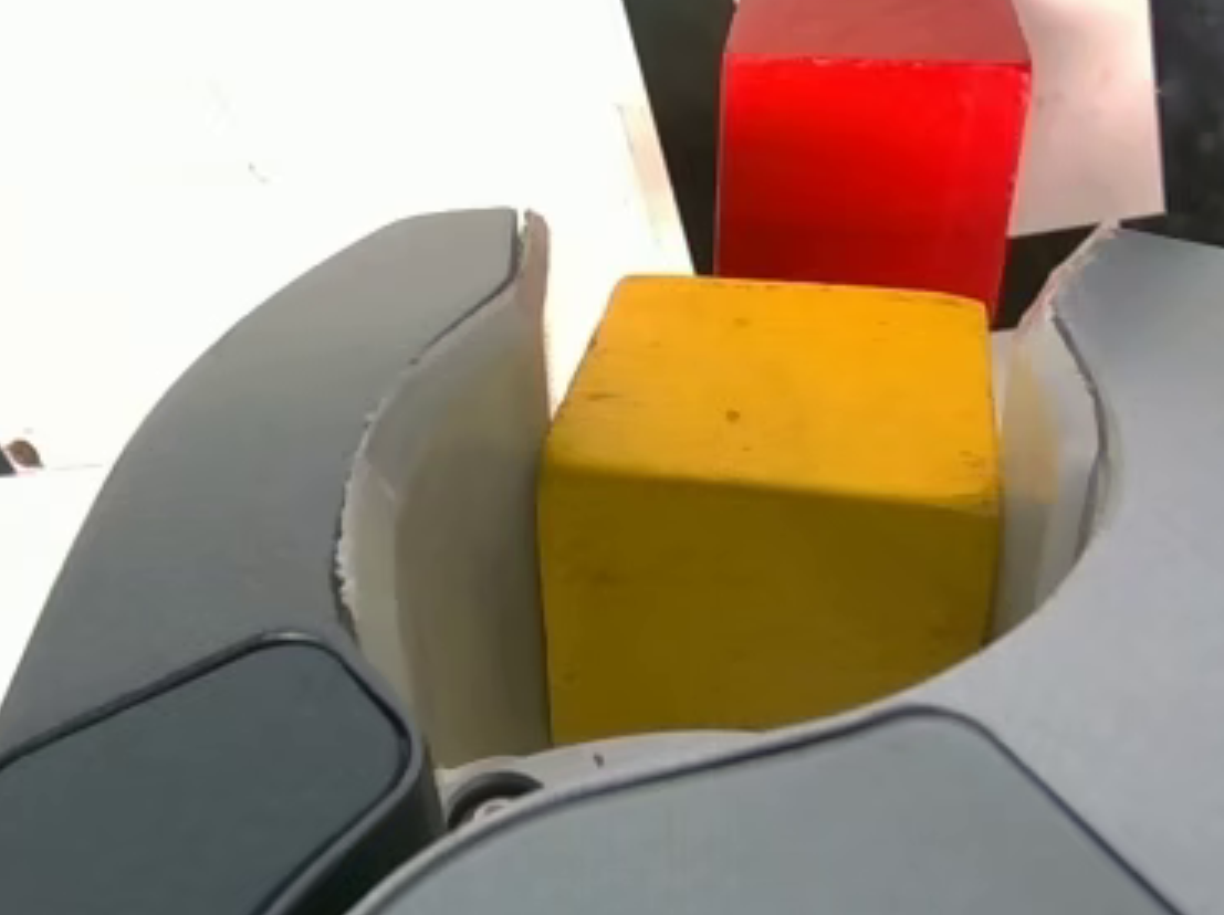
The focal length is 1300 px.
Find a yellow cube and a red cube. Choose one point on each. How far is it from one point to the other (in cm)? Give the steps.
Yellow cube: pixel (734, 561), depth: about 10.8 cm
Red cube: pixel (874, 87), depth: about 16.9 cm
Gap across the image: about 5.9 cm
Depth gap = 16.9 - 10.8 = 6.1 cm
Straight-line distance = sqrt(gap across the image^2 + depth gap^2) = sqrt(5.9^2 + 6.1^2) = 8.5 cm
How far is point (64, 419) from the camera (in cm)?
29.0
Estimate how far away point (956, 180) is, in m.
0.17
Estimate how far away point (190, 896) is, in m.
0.06
